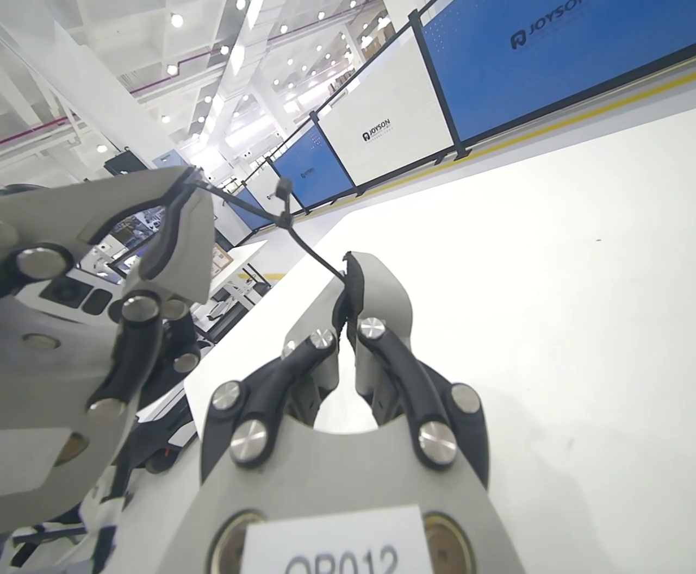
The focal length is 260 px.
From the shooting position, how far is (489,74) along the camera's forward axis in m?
1.703

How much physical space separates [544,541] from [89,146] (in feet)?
21.084

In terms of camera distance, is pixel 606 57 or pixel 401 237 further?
pixel 606 57

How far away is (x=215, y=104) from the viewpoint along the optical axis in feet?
15.700

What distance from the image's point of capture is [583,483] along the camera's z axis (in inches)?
4.86

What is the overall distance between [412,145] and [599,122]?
4.306 ft

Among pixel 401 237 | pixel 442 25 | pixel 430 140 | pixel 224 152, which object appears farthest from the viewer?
pixel 224 152

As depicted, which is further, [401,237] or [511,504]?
[401,237]

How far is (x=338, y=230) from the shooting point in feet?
2.136

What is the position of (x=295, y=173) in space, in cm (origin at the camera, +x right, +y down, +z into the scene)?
(-78.9, -143.3, 348.2)

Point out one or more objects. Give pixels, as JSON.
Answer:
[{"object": "white label", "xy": [334, 538]}, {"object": "black zip tie", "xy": [312, 252]}]

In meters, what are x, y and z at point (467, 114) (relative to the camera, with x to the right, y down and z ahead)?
(0.915, -1.260, 1.939)

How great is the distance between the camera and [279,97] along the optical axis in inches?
194.04

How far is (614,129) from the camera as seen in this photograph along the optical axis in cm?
127.3

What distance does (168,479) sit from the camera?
4.458 feet

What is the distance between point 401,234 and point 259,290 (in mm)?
2207

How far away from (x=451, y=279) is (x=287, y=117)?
19.623 feet

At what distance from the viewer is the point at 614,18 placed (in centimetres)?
125.4
